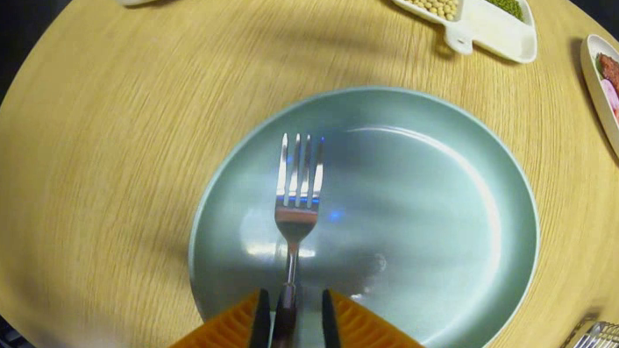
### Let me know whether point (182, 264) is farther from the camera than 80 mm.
Yes

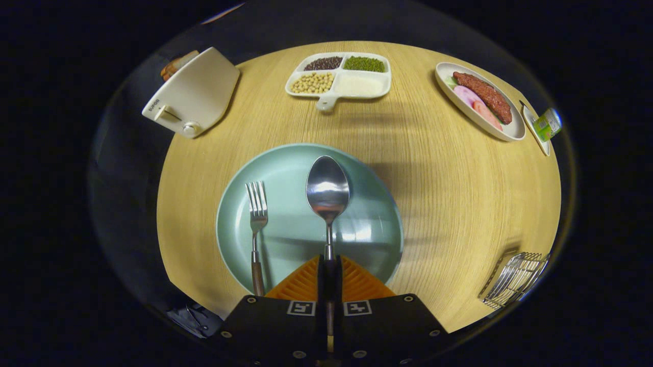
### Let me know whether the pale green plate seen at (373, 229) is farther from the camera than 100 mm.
Yes

